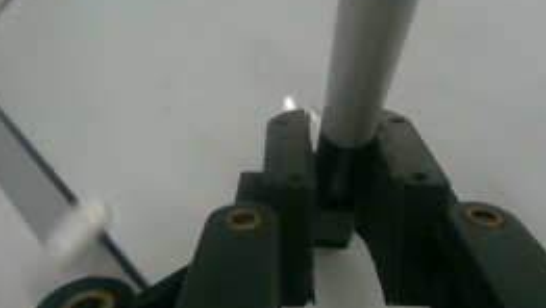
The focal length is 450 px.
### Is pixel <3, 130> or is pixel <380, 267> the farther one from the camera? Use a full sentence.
Comparing pixel <380, 267> and pixel <3, 130>, the more distant object is pixel <3, 130>.

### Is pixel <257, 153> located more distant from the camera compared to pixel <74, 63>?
No

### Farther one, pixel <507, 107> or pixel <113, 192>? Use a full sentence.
Comparing how far pixel <507, 107> and pixel <113, 192> are from the camera, the farther is pixel <113, 192>.

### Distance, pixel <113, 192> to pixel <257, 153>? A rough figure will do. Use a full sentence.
The real-world distance between pixel <113, 192> and pixel <257, 153> is approximately 50 mm.

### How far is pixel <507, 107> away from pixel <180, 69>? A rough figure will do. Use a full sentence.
The Euclidean distance from pixel <507, 107> to pixel <180, 69> measures 103 mm.

